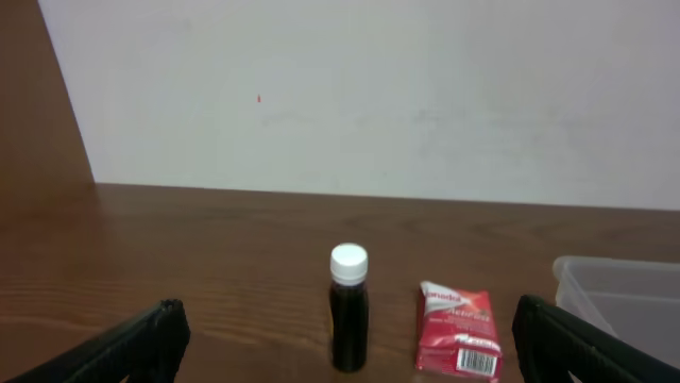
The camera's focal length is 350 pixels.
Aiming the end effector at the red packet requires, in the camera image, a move down.
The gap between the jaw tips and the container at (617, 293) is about thirty-one centimetres.
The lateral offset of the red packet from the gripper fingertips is ten centimetres to the right.
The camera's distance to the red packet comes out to twenty-nine centimetres.
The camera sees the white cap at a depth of twenty-seven centimetres.
